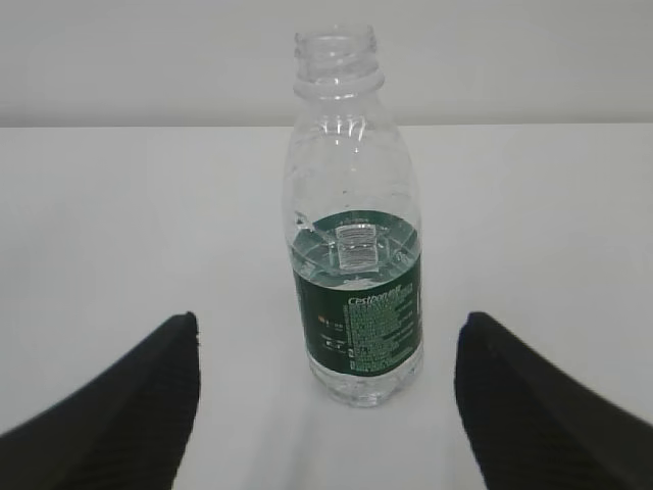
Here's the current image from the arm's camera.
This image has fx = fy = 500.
Which of these two is further from the camera: pixel (286, 412), pixel (532, 258)? Answer: pixel (532, 258)
Is pixel (12, 64) more remote from the camera than the bottle located at (357, 296)? Return a boolean. Answer: True
How much distance separates the camera from pixel (131, 253)? Answer in cm. Number only. Answer: 37.1
Between pixel (131, 253) and pixel (532, 258), what's the distance? Answer in cm. Number only. Answer: 28.1
If I'm looking through this camera, how far away is pixel (241, 72)? Answer in cm. Number only. Answer: 49.4
How much distance separates the camera from pixel (392, 145)? Answer in cm. Number only. Answer: 46.1
